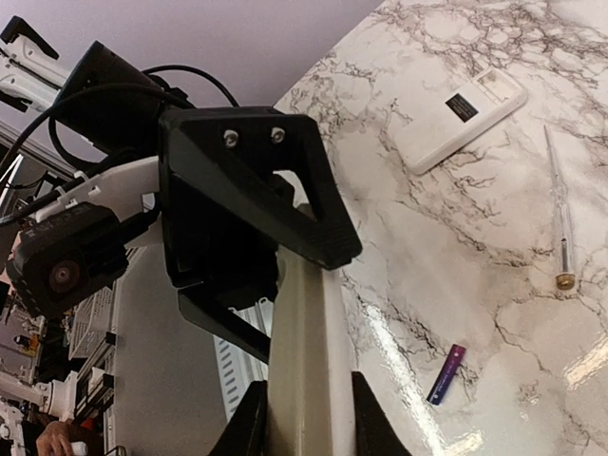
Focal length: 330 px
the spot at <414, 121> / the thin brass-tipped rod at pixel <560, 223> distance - 0.168 metres
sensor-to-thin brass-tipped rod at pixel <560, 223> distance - 0.176 metres
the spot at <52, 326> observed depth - 2.274 metres
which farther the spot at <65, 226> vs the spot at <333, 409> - the spot at <65, 226>
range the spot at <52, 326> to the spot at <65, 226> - 3.138 metres
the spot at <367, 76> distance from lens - 0.409 metres
